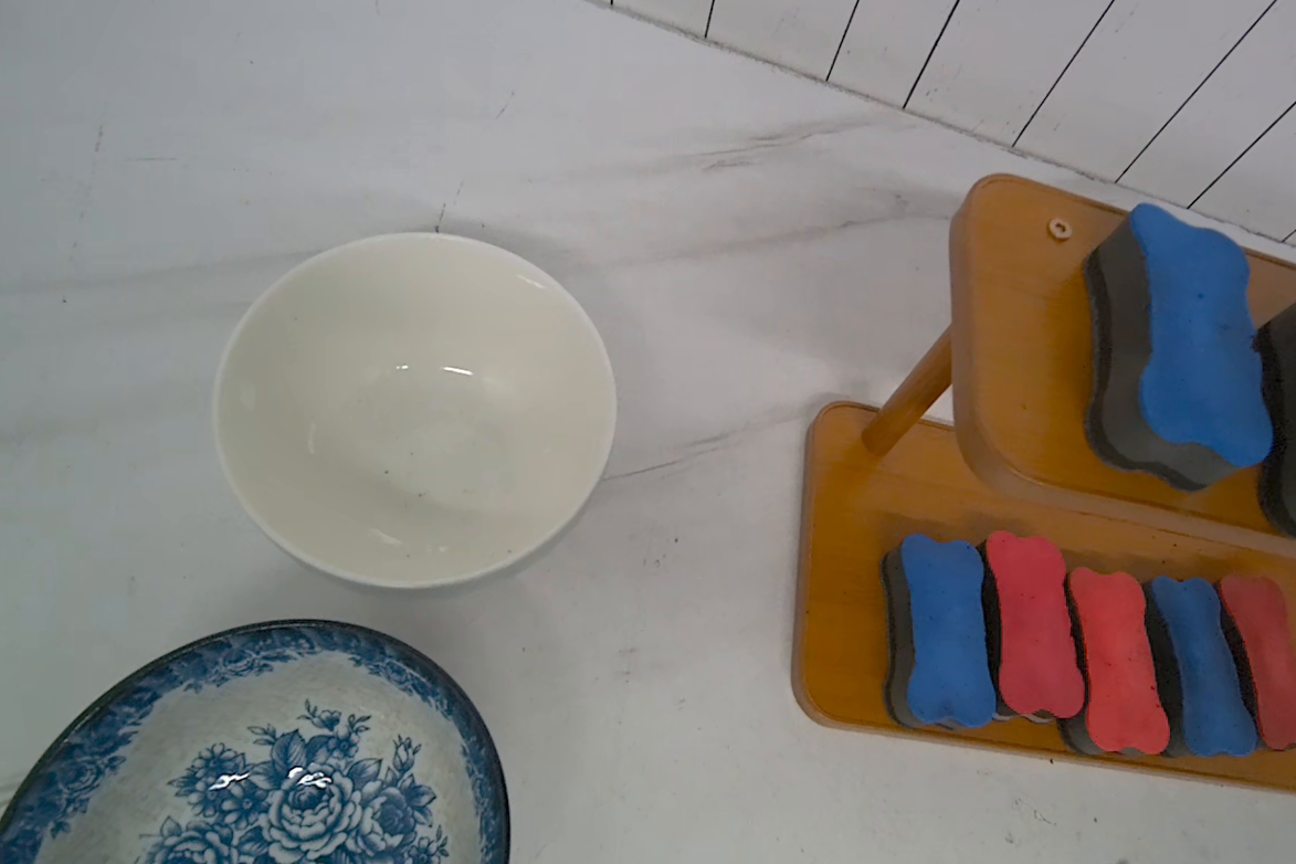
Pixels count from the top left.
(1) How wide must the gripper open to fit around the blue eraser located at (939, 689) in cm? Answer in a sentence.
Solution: The estimated width of the blue eraser located at (939, 689) is 3.6 cm.
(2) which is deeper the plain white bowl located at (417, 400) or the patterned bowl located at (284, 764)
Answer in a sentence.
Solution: Depth comparison of the plain white bowl located at (417, 400) and the patterned bowl located at (284, 764): the farther is the plain white bowl.
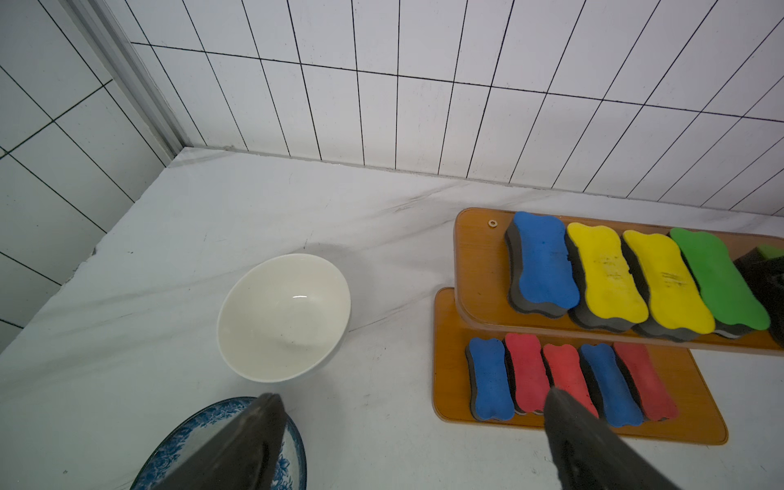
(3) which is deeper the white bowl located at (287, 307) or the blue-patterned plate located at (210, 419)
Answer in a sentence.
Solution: Depth comparison of the white bowl located at (287, 307) and the blue-patterned plate located at (210, 419): the farther is the white bowl.
